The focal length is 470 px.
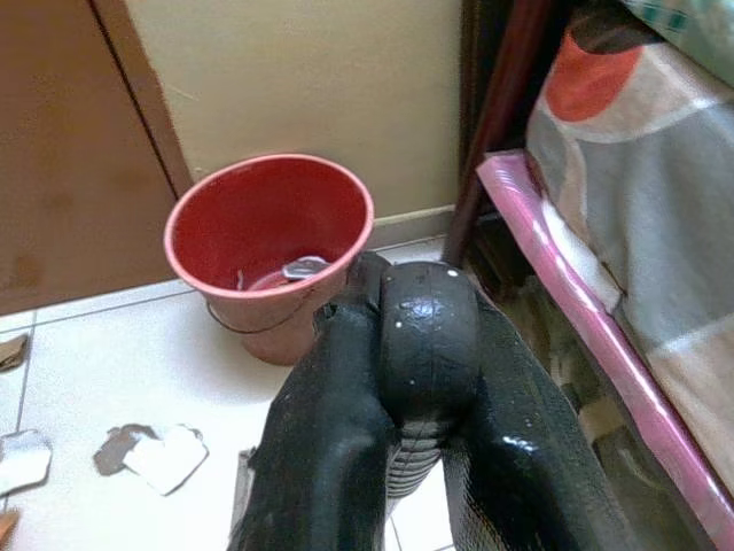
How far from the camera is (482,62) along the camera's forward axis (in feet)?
2.106

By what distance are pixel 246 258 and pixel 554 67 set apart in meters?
0.585

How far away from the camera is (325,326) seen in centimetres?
7.2

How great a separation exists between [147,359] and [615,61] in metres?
0.838

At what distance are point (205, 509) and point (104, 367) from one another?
32.2cm

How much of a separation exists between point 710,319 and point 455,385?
1.533ft

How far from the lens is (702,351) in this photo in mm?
433

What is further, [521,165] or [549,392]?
[521,165]

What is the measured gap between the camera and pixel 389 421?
0.200 feet

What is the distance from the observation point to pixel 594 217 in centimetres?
53.3

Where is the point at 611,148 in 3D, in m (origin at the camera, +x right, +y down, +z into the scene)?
(0.256, -0.131, 0.492)

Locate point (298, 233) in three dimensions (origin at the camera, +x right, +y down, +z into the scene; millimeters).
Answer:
(-131, -72, 869)

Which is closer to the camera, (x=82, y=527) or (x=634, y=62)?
(x=634, y=62)

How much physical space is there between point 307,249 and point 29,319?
54.7 centimetres

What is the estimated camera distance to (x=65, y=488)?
2.359 feet

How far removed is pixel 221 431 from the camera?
2.531 feet

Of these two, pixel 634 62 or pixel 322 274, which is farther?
pixel 322 274

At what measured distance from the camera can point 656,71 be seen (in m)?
0.438

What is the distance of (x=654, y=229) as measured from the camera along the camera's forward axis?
0.456 meters

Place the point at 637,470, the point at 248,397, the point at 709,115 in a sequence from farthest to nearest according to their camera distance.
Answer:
the point at 248,397 → the point at 637,470 → the point at 709,115

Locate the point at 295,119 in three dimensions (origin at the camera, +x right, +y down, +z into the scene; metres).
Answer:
(-0.116, -0.237, 0.726)

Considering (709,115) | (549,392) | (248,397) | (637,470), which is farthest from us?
(248,397)

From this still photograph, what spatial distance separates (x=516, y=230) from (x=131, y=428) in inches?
26.98
